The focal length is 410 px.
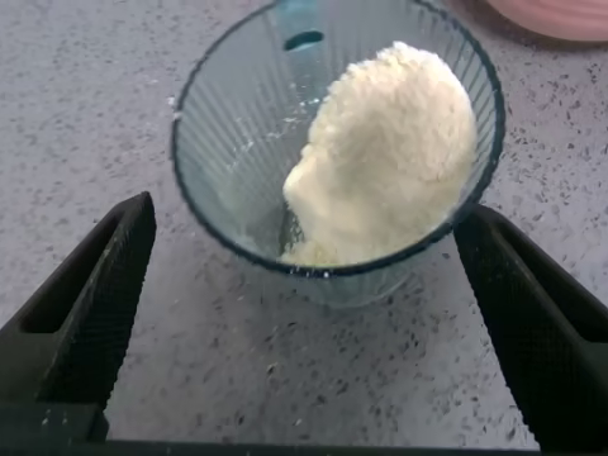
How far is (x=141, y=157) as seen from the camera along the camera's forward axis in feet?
0.784

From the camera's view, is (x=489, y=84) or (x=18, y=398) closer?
(x=18, y=398)

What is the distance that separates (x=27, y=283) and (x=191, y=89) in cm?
17.8

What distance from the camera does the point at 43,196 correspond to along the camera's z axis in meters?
0.240

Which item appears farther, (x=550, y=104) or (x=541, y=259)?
(x=550, y=104)

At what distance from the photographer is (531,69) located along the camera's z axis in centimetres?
22.2

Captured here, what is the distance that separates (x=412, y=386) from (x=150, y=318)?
0.428ft

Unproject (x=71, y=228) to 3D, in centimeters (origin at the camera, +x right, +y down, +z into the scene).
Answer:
(-13.7, 0.0, 23.0)

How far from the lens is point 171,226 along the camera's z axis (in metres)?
0.221

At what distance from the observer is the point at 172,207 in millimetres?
225

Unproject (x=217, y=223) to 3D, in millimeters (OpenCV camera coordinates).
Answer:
(-24, -1, 110)

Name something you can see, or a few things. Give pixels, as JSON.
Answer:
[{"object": "cup", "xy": [251, 152]}]

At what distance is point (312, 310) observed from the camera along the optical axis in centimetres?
19.7

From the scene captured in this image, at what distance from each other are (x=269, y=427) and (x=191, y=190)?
0.124 m

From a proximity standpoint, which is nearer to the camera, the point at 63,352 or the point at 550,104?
the point at 63,352

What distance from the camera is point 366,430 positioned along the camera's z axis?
0.583 feet

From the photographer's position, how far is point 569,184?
200mm

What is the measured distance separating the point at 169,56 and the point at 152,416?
0.709 ft
